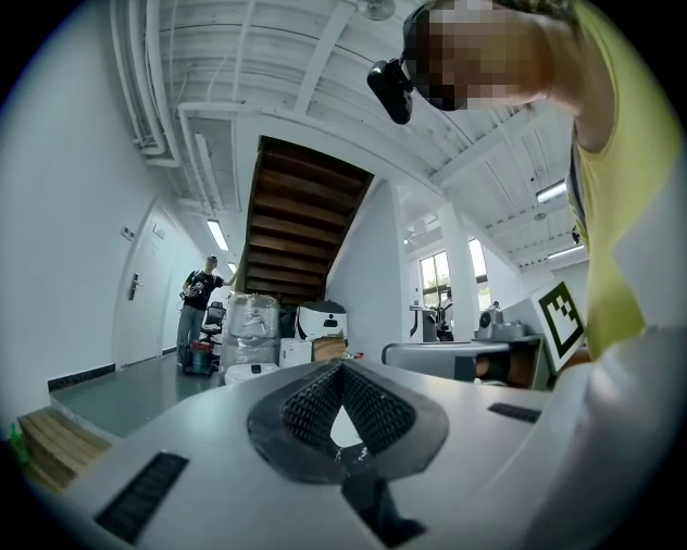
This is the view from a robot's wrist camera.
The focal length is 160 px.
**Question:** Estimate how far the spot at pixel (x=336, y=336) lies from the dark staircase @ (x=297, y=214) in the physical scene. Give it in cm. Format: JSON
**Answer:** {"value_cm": 151.4}

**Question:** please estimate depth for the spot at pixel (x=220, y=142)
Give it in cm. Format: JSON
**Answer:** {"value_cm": 127.4}

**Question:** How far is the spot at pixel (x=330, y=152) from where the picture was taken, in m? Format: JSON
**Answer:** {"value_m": 1.383}

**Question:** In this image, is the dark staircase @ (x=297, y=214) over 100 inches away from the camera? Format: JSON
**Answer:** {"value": false}

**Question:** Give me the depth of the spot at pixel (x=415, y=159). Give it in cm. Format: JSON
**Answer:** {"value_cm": 161.3}

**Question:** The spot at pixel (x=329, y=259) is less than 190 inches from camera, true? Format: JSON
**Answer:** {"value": true}

